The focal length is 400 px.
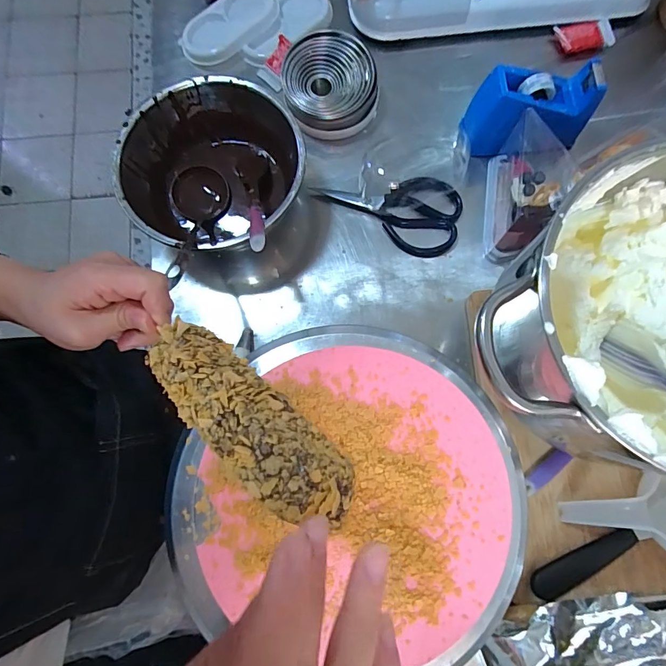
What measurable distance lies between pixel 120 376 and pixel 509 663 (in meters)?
0.47

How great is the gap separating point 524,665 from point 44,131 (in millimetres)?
1863

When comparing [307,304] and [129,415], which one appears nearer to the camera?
[129,415]

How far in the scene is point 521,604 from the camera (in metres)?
0.39

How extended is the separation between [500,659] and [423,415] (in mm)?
255

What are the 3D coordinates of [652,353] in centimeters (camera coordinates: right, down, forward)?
(25.6, 1.7, 30.9)

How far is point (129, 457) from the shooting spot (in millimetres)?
384

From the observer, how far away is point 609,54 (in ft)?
2.08

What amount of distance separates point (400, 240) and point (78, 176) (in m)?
1.34

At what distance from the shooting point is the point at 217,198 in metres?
0.53

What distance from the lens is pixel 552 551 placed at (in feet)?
1.32

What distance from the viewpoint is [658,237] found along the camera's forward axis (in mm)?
324

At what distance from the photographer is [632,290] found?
339 millimetres

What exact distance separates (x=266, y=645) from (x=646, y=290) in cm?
37.8

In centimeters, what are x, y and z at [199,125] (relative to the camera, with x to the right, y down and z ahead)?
(-16.2, -25.2, 51.6)

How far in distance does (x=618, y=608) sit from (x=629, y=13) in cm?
72.8

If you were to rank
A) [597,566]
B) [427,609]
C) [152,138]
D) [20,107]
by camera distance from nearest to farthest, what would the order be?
[427,609]
[597,566]
[152,138]
[20,107]

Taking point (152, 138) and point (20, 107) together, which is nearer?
point (152, 138)

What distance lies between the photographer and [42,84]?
1.46 metres

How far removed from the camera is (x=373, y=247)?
0.51m

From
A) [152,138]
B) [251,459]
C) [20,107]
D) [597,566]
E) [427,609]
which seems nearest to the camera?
[251,459]

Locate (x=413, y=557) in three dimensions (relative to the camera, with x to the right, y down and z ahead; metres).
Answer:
(0.064, 0.177, 0.309)

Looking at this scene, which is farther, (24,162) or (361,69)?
(24,162)
